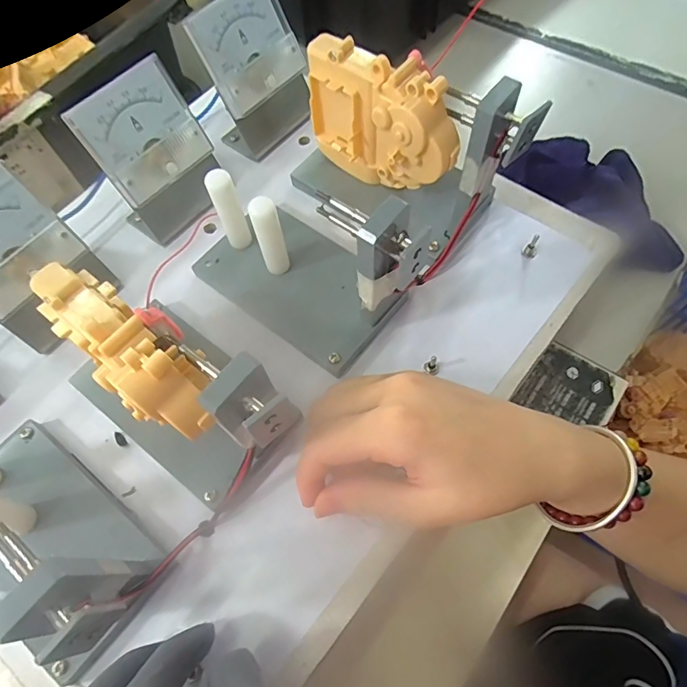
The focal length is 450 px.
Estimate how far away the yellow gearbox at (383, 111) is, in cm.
26.5
